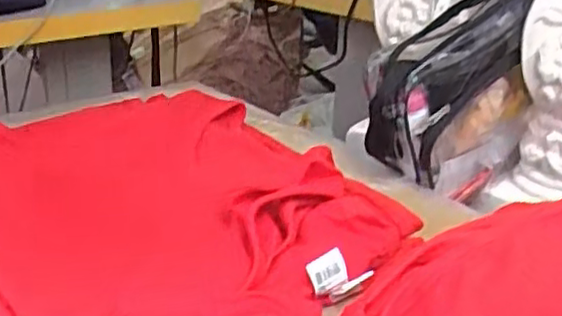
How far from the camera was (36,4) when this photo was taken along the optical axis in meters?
0.978

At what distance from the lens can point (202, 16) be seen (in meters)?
1.534

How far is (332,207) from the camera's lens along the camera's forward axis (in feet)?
1.969

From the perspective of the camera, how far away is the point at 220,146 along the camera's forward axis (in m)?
0.773

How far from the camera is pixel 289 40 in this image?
1650mm

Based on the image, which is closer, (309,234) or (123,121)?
(309,234)

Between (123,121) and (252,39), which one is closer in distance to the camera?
(123,121)

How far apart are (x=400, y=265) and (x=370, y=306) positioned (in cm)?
3.6

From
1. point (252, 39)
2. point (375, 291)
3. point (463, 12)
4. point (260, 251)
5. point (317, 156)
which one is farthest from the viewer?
point (252, 39)

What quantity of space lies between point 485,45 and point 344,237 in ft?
0.864

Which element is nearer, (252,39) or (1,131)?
(1,131)

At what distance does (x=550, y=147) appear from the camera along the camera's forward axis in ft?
2.358

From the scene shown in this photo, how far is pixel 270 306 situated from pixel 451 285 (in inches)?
4.61

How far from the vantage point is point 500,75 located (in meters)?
0.737

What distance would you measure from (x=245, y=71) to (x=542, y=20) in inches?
37.22

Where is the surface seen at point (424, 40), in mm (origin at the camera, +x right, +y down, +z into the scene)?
(140, -116, 713)

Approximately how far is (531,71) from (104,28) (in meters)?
0.578

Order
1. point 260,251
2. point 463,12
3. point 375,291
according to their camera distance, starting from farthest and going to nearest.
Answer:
point 463,12 > point 260,251 > point 375,291

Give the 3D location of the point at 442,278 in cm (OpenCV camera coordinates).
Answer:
(9.5, 7.2, 42.1)

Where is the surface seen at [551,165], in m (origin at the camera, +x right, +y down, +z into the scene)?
(0.267, 0.009, 0.725)

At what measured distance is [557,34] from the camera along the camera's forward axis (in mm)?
682

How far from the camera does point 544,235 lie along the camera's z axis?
418 mm

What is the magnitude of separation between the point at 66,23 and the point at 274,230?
504 mm
